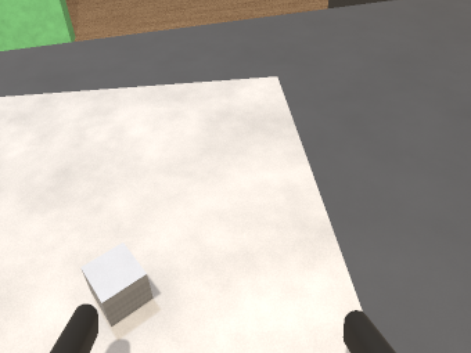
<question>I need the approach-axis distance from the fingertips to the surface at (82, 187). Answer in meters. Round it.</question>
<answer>Estimated 0.11 meters.</answer>
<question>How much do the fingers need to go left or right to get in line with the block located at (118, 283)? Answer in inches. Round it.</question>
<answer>Approximately 2 inches left.</answer>
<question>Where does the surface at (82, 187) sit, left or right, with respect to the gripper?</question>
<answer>That's left.</answer>
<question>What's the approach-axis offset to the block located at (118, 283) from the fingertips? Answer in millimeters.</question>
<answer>Around 24 millimeters forward.</answer>
